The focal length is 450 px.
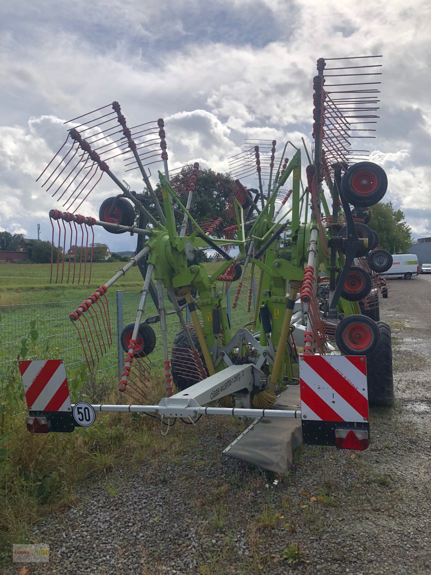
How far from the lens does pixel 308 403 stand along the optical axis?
3.17 metres

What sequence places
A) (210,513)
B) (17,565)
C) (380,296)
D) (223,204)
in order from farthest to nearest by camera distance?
(380,296) → (223,204) → (210,513) → (17,565)

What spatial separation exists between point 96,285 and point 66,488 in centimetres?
1611

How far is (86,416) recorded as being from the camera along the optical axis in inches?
143

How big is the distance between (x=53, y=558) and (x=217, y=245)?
3.60m

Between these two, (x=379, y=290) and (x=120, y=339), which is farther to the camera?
(x=379, y=290)

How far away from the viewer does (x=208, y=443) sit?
504 centimetres

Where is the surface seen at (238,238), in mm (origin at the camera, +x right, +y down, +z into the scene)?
(326, -691, 6355)

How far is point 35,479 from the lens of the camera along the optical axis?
13.0 ft

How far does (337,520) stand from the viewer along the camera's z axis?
3.52 m

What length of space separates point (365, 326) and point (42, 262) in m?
3.85

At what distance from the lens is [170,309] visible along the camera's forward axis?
23.5ft

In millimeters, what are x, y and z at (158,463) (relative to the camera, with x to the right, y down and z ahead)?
(-575, 1762, 4531)

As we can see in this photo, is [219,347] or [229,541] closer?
[229,541]

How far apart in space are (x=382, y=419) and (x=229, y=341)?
2234 millimetres

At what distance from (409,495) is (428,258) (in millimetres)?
72242

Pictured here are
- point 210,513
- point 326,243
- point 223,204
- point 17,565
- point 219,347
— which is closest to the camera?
point 17,565

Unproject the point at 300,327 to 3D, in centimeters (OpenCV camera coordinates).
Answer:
(140, 67, 748)

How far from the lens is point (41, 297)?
20.0m

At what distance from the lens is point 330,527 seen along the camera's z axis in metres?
3.42

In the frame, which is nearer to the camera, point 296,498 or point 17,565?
point 17,565

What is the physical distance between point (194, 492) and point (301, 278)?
271cm

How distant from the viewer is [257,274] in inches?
325
